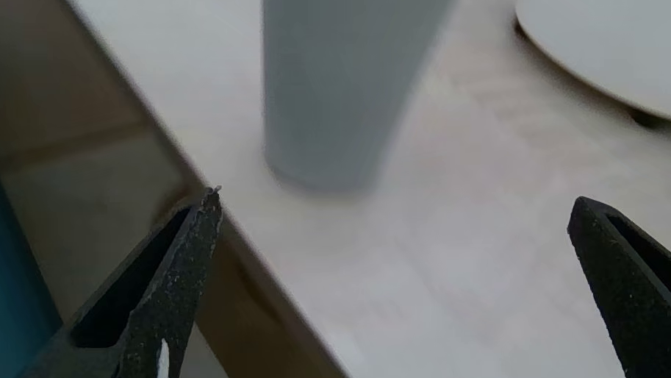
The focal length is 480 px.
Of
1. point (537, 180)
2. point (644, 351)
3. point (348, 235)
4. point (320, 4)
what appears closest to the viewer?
point (644, 351)

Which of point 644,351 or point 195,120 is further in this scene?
point 195,120

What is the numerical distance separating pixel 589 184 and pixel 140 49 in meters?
0.28

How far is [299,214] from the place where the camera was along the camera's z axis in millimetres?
228

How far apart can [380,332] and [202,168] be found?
0.383 ft

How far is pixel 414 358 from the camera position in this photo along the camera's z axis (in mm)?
184

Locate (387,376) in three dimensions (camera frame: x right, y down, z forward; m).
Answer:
(0.020, 0.071, 0.177)

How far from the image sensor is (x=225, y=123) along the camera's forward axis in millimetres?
264

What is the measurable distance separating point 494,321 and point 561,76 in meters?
0.26

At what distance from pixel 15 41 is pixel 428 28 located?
1099 mm

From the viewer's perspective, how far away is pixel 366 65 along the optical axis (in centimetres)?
18.8

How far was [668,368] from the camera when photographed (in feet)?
0.28

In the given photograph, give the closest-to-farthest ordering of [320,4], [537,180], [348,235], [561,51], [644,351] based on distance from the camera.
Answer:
[644,351], [320,4], [348,235], [537,180], [561,51]

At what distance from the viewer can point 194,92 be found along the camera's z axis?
0.911 feet

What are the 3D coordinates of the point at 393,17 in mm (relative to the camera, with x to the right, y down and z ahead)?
(21, -61, 175)

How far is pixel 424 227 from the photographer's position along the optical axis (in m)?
0.24

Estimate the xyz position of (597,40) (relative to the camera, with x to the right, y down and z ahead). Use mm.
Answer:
(183, -103, 332)

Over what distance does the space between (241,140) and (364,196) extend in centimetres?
7.2

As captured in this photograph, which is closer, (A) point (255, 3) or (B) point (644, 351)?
(B) point (644, 351)

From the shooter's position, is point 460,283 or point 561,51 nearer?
point 460,283

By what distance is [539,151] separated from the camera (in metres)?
0.30

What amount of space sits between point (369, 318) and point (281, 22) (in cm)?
12.2

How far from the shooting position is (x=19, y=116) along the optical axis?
3.627ft
